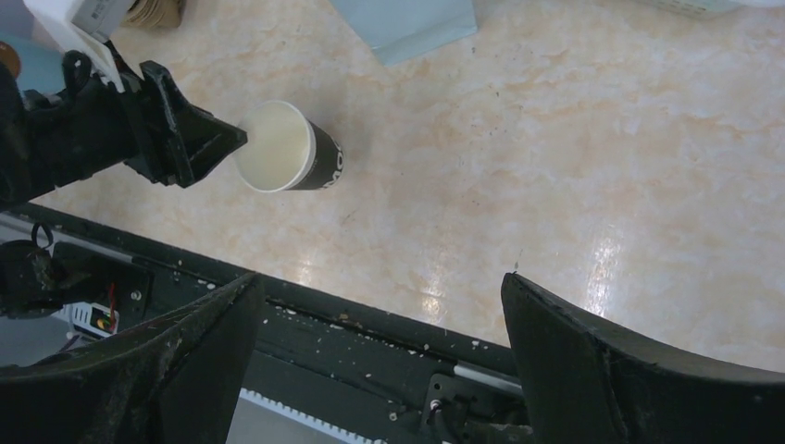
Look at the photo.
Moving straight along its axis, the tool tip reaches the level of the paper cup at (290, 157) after 24.3 cm.
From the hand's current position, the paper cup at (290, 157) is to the left.
